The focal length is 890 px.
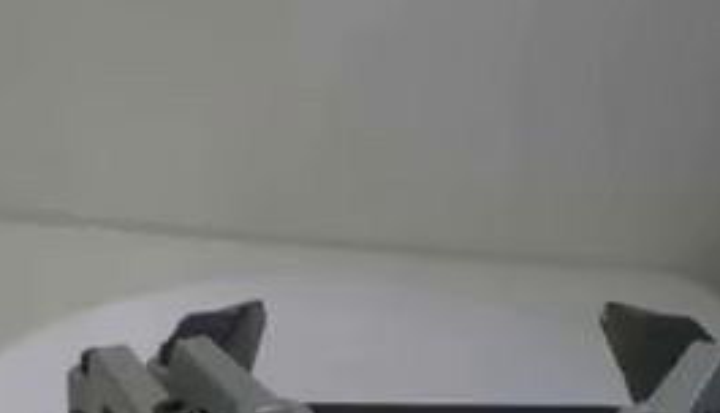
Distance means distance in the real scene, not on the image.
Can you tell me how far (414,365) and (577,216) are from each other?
10.05 inches

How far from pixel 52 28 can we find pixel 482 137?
30.9cm

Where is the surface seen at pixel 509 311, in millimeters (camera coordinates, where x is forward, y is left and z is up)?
(563, -94, -64)

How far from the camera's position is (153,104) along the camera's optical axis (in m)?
0.625

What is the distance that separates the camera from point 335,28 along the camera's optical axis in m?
0.613

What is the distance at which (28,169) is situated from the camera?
0.636 metres

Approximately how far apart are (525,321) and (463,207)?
0.166 m

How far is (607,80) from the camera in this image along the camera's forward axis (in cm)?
62.9

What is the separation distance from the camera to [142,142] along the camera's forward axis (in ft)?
2.074

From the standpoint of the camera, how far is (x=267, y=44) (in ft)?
2.018

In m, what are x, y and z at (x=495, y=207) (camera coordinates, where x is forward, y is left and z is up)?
(0.654, -0.100, 0.000)

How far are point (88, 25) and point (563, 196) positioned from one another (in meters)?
0.359

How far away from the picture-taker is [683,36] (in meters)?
0.621

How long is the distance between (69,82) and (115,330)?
0.258 m

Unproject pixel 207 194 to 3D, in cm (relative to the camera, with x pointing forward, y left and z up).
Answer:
(64.4, 10.8, 1.0)

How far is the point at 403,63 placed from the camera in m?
0.621

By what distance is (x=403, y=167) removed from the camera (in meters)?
0.643

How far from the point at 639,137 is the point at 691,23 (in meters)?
0.090
